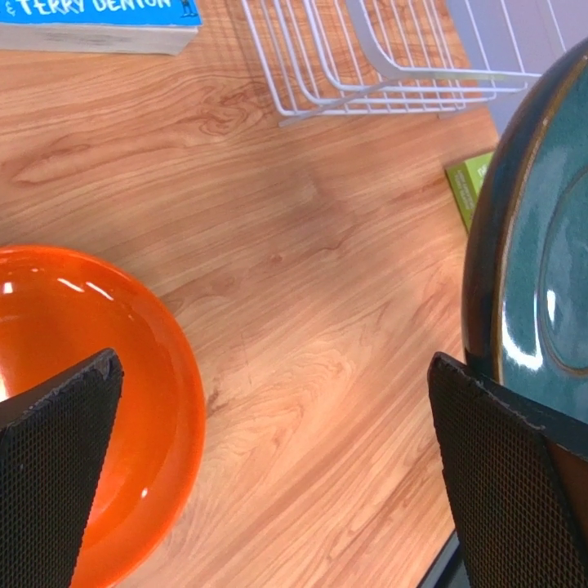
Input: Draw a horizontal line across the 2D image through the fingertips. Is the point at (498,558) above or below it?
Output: below
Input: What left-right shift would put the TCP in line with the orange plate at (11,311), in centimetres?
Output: 12 cm to the left
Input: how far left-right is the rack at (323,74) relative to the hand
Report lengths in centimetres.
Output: 4 cm to the right
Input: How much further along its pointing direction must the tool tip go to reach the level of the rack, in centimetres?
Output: 34 cm
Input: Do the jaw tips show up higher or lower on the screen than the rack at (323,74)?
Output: lower
